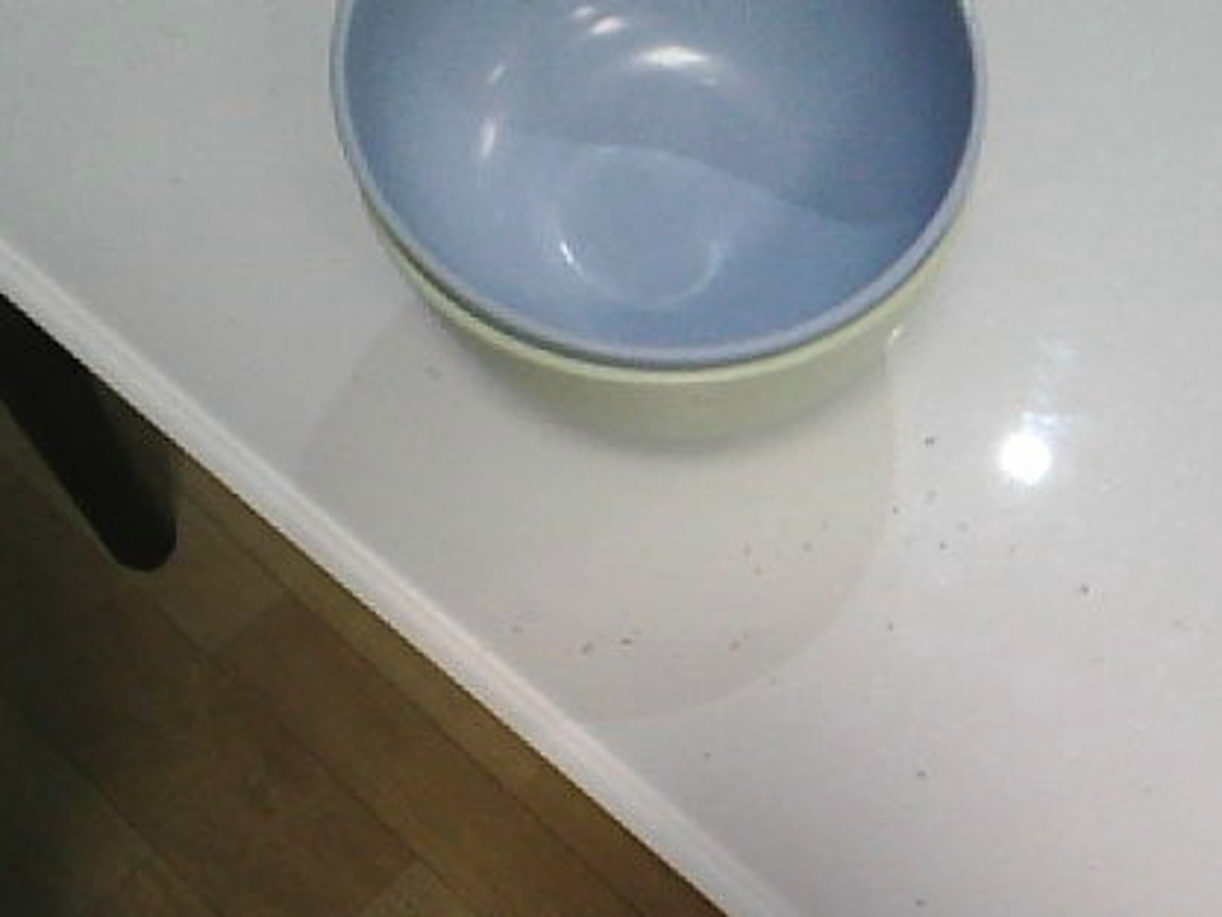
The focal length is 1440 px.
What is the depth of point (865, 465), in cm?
34.7
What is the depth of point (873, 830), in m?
0.310
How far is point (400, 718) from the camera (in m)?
1.222
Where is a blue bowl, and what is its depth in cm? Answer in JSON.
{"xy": [641, 183], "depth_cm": 35.7}
